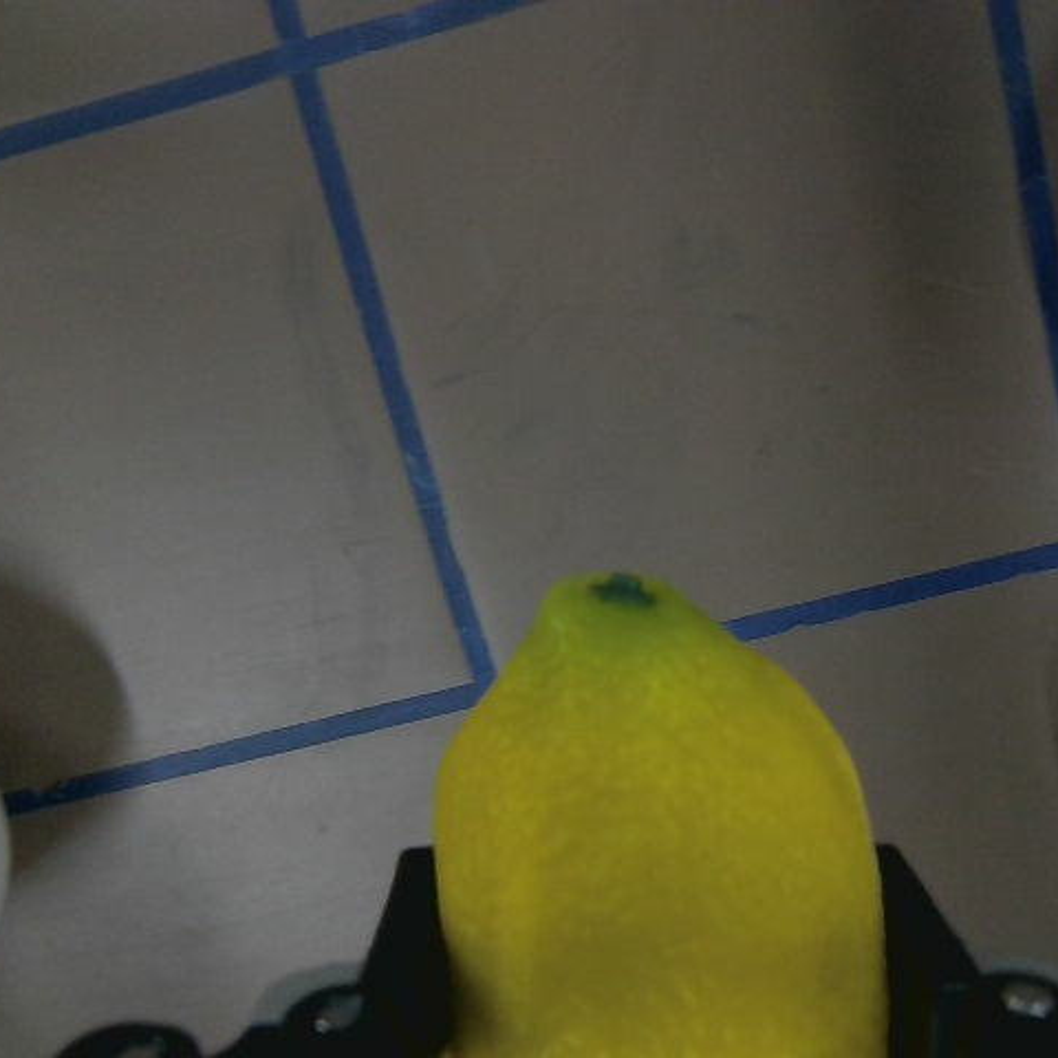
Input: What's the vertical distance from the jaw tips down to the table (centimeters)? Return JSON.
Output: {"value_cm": 23}
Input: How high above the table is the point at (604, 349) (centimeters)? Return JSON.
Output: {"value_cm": 0}
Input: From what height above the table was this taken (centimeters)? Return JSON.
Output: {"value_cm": 38}
